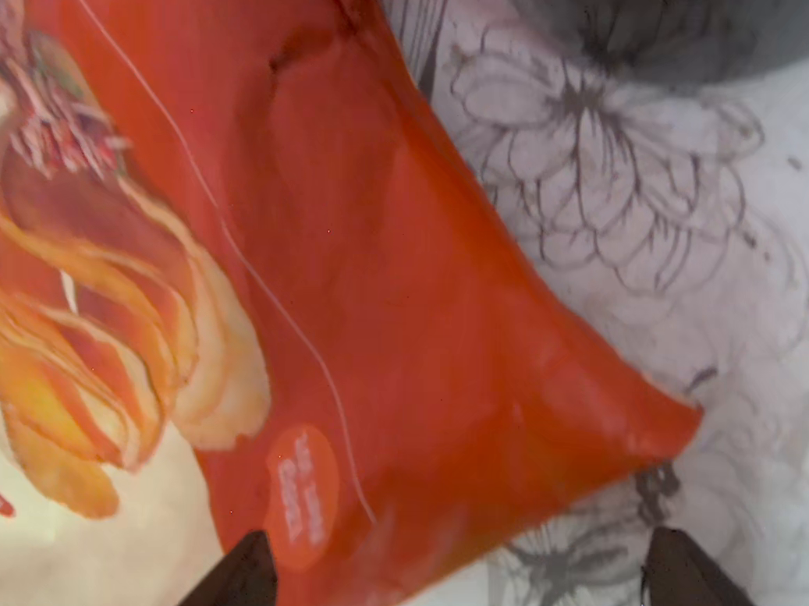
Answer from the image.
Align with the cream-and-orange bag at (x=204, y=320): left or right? Left.
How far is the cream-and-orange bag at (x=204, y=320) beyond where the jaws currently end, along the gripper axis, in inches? 1.5in.
